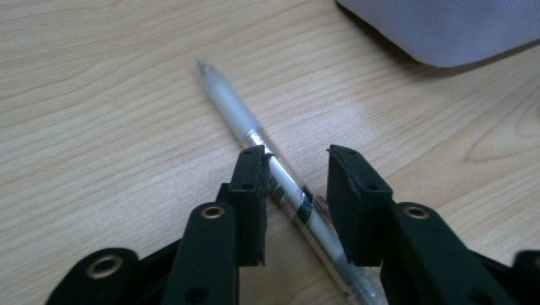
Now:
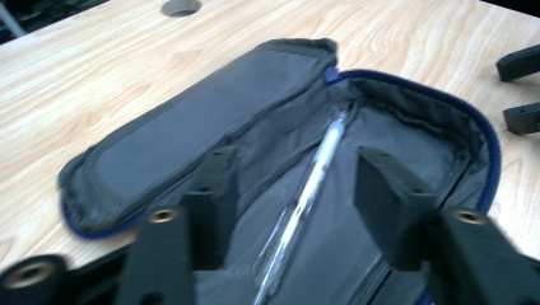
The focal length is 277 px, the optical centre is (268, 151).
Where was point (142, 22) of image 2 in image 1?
out of view
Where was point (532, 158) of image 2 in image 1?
out of view
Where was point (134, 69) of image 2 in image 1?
out of view
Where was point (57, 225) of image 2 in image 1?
out of view
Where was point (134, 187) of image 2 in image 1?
out of view
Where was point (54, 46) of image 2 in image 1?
out of view
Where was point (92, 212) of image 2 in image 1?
out of view
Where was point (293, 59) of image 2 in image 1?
out of view
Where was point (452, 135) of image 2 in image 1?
out of view
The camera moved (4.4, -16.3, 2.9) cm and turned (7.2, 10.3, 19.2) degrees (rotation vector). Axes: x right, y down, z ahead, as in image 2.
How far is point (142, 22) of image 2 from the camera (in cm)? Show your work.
In image 1: out of view, so can't triangulate
Depth ~ 32.9 cm
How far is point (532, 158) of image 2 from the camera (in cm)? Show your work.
In image 1: out of view, so can't triangulate
Depth ~ 20.7 cm
